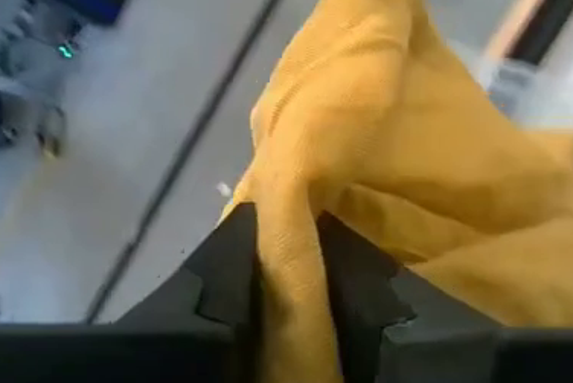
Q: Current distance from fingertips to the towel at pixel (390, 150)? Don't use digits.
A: three centimetres
